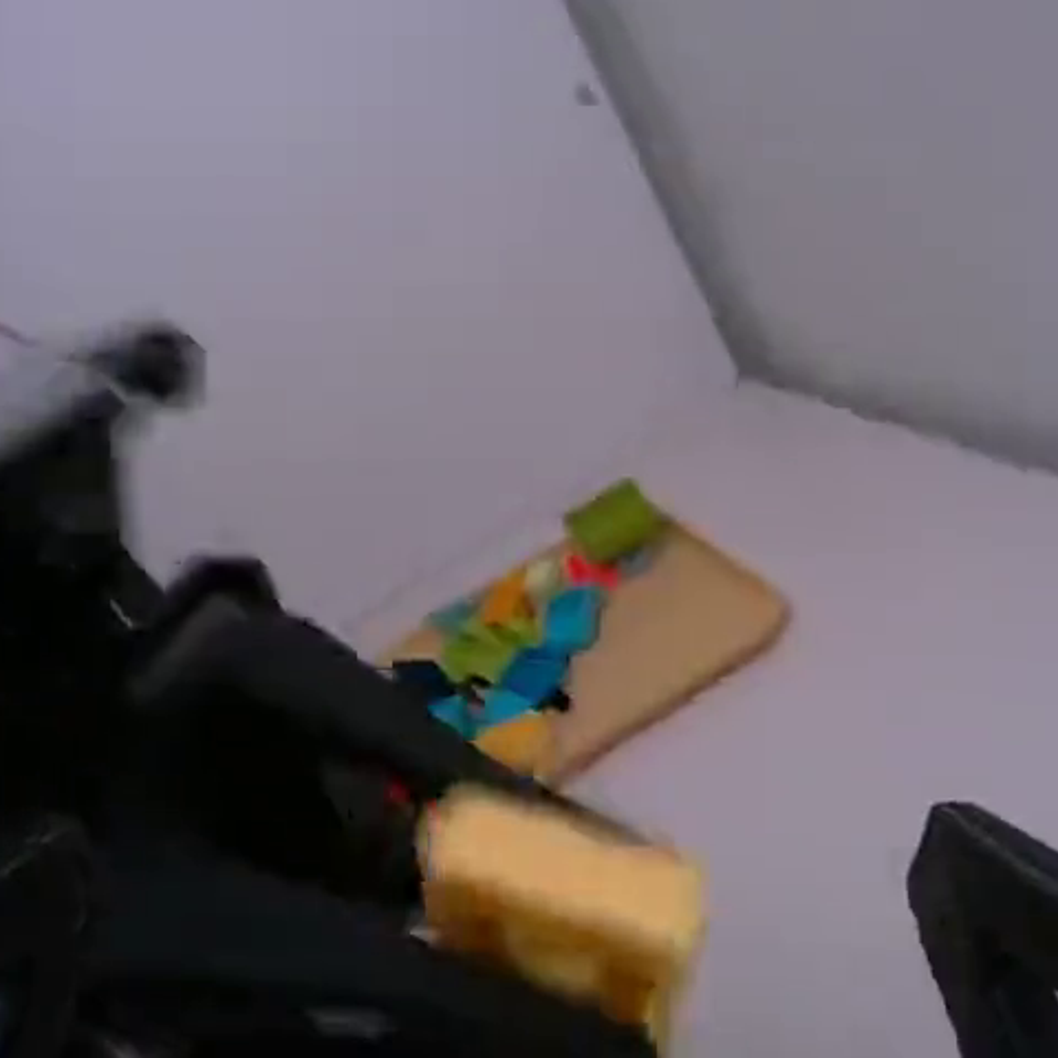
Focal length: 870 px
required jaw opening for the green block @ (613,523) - 61 mm
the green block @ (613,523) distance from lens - 653 mm
